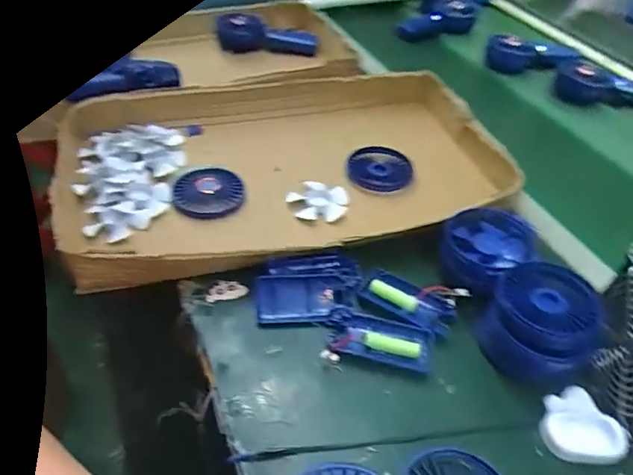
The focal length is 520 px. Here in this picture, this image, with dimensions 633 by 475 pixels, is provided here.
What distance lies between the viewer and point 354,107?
31.49 inches

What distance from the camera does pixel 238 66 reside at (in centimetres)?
91.3

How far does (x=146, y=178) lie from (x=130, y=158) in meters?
0.04

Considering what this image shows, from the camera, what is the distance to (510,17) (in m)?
1.06

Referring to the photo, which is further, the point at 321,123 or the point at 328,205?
the point at 321,123

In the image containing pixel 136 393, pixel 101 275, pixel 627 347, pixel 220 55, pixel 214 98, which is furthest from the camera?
pixel 136 393

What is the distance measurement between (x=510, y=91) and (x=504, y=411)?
642 millimetres

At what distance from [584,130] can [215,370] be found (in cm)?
83.6

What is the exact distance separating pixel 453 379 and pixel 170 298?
821 millimetres

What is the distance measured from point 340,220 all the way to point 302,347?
17.5cm

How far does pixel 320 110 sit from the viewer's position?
30.59 inches

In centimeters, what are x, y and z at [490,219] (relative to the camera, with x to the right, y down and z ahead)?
(18.4, -1.8, 55.2)

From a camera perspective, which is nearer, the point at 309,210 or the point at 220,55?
the point at 309,210

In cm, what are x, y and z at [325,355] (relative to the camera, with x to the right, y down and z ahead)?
(0.8, 10.6, 46.8)

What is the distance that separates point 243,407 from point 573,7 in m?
1.59

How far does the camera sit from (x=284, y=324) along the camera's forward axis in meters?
0.50

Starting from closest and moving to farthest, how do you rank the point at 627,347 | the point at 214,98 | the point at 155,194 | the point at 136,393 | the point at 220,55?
the point at 627,347, the point at 155,194, the point at 214,98, the point at 220,55, the point at 136,393

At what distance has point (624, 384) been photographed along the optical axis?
43.1 centimetres

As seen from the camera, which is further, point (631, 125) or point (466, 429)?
point (631, 125)

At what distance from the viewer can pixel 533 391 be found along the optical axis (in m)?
0.46

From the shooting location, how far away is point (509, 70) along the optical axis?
940mm

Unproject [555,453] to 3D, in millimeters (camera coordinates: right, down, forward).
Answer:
(193, 174, 423)

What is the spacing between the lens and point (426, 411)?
44.5cm
